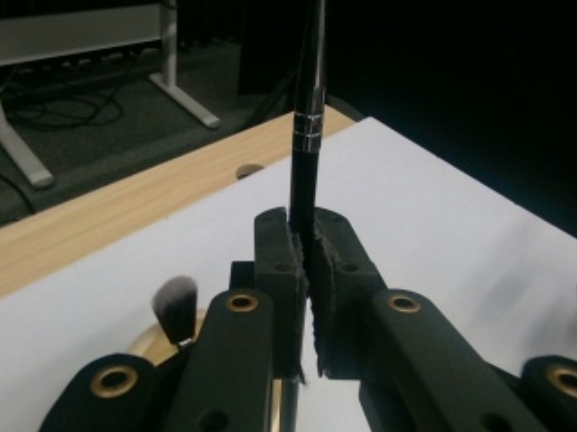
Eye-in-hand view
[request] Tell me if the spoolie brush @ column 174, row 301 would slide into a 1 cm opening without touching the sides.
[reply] No
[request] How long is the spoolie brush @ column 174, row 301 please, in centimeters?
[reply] 3.6 cm
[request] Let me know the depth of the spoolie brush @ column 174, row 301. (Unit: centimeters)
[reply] 21.0 cm
